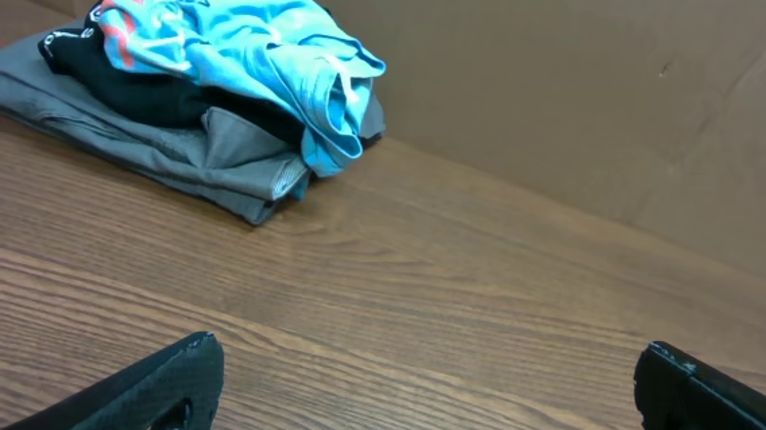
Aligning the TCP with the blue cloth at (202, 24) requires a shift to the left.
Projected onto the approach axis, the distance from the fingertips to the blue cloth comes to 305 millimeters.
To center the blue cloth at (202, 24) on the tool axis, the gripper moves 186 millimeters left and 47 millimeters up.
